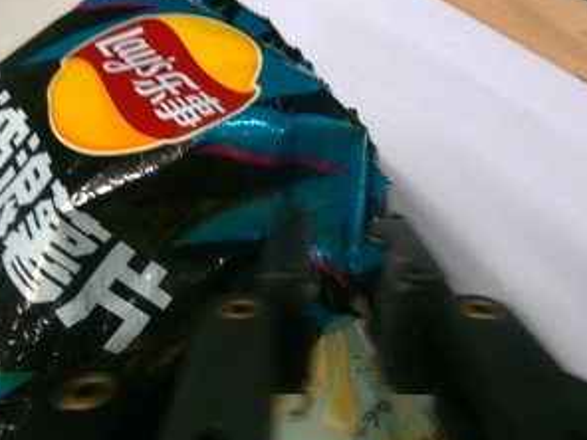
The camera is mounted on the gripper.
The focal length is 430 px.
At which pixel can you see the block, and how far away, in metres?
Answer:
Not in frame
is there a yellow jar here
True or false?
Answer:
False
